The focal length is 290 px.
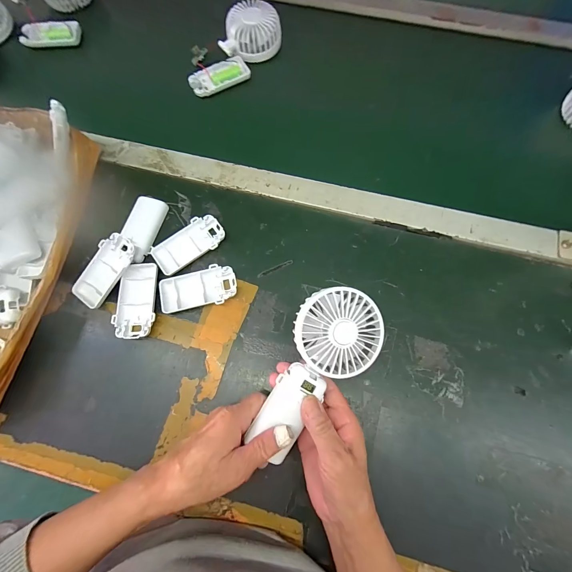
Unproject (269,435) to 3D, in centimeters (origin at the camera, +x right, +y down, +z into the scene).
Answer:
(-1.5, 13.6, 26.3)

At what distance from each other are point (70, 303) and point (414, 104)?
2.304ft

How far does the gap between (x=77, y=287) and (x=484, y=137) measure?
0.746m

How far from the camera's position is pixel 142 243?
1.279ft

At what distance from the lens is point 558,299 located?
0.375 m

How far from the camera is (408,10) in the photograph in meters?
0.533

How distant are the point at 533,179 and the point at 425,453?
54.4 cm

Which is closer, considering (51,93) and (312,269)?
(312,269)

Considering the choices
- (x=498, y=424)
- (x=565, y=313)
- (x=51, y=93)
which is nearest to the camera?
(x=498, y=424)

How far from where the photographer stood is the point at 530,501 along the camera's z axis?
0.307m

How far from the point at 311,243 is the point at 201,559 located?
0.342m

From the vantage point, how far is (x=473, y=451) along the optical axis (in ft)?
1.057

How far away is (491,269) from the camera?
15.22 inches

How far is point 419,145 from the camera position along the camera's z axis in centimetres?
62.1

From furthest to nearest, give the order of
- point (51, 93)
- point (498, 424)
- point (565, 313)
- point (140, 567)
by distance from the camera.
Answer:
1. point (51, 93)
2. point (565, 313)
3. point (498, 424)
4. point (140, 567)

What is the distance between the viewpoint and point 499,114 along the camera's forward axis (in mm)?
541

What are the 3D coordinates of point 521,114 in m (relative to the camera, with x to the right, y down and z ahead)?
(0.427, -0.312, 0.525)

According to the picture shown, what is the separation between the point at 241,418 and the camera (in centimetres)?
27.4

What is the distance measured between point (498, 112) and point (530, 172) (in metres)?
0.128

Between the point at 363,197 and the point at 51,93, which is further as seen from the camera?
the point at 51,93

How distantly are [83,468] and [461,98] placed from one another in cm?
82.8

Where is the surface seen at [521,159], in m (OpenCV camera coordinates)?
(0.446, -0.240, 0.548)

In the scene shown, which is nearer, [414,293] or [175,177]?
[414,293]
